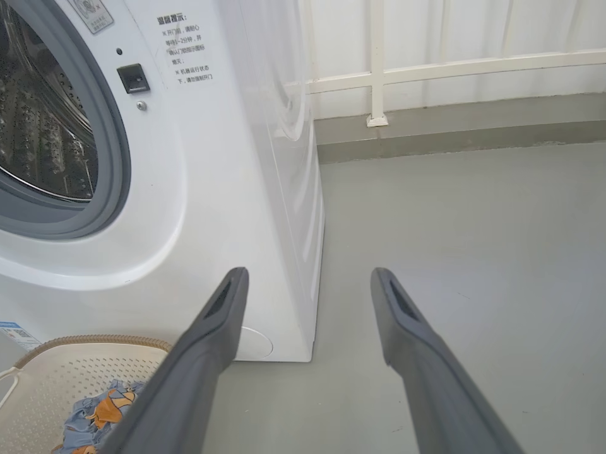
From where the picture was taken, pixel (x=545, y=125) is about 90.1 centimetres away.
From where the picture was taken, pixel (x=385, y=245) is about 69.5 centimetres away.
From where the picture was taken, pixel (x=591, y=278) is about 54.2 centimetres away.
